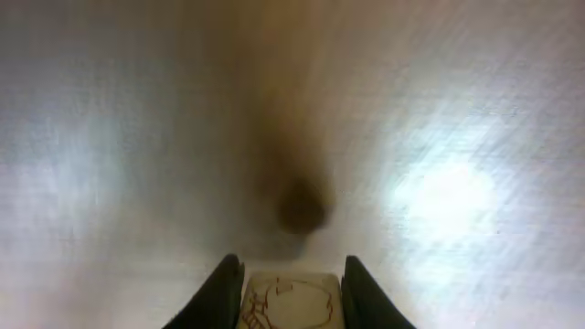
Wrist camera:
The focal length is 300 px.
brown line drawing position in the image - (291, 306)
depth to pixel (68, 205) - 10.6cm
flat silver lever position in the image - not in frame
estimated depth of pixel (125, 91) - 8.0cm
